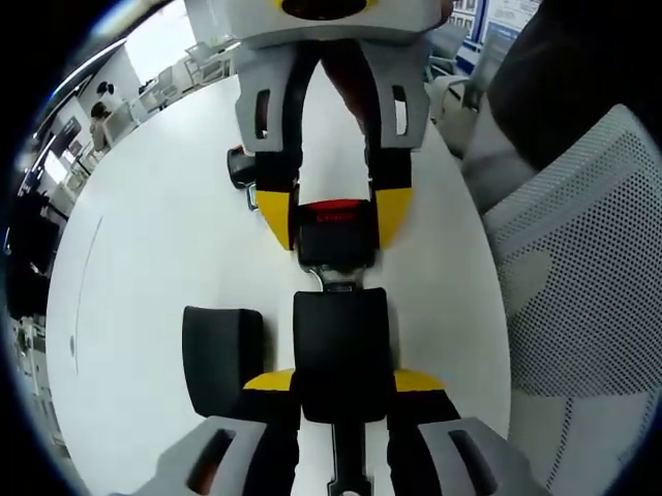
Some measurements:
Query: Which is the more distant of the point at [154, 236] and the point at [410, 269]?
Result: point at [154, 236]
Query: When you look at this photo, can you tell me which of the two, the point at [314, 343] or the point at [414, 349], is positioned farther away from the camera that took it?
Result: point at [414, 349]
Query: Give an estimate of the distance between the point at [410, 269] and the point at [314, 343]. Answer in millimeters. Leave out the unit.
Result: 86
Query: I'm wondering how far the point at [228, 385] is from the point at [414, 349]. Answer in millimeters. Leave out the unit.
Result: 119
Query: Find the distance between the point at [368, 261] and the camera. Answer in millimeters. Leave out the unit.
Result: 142
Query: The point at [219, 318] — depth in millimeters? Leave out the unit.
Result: 113
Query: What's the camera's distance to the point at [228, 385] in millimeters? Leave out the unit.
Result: 100
